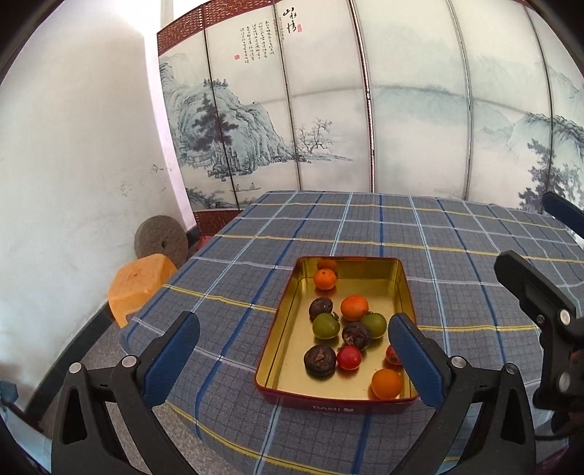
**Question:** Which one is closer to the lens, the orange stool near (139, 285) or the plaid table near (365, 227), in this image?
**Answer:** the plaid table

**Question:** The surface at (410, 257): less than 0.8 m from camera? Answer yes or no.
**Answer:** yes

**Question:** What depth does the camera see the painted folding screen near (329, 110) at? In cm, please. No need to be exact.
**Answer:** 97 cm

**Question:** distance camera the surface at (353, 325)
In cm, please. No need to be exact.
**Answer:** 26 cm

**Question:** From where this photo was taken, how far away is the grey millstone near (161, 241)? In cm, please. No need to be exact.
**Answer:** 148 cm

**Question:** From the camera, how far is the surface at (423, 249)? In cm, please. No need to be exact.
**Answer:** 43 cm

